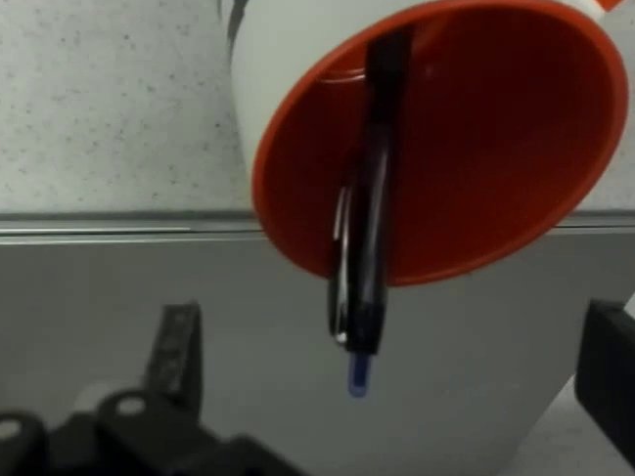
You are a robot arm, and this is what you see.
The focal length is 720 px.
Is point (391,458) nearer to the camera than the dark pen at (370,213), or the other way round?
The dark pen at (370,213) is nearer the lens.
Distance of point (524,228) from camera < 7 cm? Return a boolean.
false
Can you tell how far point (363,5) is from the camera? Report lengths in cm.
Around 13.9 cm.
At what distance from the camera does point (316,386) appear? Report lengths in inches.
I'd estimate 14.5 in.
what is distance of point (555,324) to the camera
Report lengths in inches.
14.5 in, roughly.
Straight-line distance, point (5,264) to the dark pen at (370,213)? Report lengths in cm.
Around 15.9 cm, point to point.
